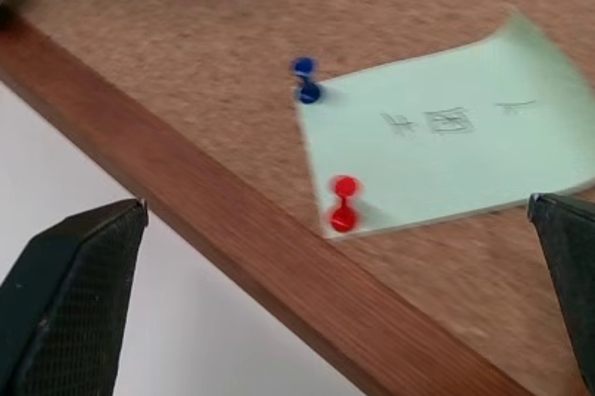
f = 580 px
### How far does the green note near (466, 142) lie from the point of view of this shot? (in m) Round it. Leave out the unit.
0.15

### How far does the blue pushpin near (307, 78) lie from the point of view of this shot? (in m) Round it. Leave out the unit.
0.16

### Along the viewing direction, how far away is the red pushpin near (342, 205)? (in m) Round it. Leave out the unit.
0.14

